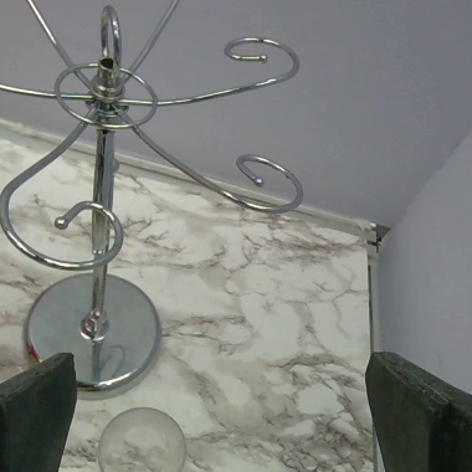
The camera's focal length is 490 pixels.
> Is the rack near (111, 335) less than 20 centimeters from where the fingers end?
no
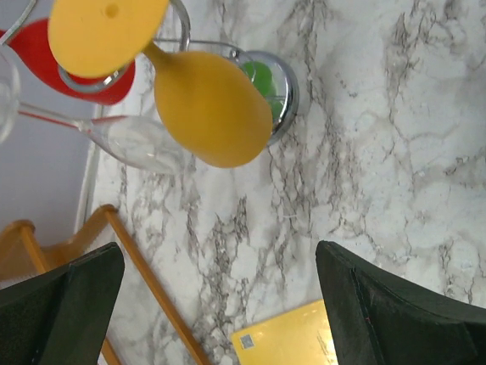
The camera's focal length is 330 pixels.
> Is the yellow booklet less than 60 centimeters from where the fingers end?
yes
